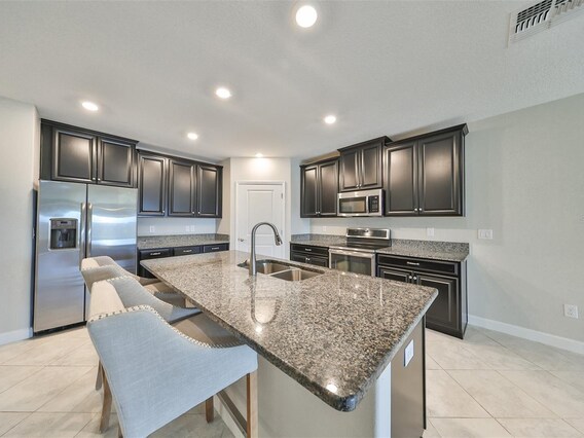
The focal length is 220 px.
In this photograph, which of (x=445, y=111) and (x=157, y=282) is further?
(x=445, y=111)

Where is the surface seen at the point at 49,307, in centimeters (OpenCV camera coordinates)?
(-270, 99, 244)

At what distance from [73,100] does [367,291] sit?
3.25m

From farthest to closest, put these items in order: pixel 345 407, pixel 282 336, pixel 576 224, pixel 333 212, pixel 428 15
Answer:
1. pixel 333 212
2. pixel 576 224
3. pixel 428 15
4. pixel 282 336
5. pixel 345 407

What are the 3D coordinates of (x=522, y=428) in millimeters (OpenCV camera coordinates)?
(1436, 1306, 1424)

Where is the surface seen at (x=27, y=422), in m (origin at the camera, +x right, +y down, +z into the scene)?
(-1.71, 1.31, 1.41)

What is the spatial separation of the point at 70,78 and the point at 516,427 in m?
4.20

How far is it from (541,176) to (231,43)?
10.8 feet

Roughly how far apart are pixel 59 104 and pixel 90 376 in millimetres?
2677

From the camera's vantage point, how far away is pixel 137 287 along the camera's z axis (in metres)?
1.26

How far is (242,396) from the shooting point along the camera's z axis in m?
1.27

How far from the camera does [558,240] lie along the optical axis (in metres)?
2.35

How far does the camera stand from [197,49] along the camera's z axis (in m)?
1.60

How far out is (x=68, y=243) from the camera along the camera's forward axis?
8.48 ft

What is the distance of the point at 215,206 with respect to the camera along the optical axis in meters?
4.31

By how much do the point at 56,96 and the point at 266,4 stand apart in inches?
93.0

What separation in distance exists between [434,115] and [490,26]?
1244mm

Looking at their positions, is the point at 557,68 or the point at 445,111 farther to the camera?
the point at 445,111

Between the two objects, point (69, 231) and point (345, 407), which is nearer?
point (345, 407)

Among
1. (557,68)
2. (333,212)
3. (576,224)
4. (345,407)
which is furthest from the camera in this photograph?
(333,212)

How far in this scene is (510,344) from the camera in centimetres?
236

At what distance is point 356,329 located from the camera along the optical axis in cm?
80

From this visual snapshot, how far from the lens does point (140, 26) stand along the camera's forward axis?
1.41m
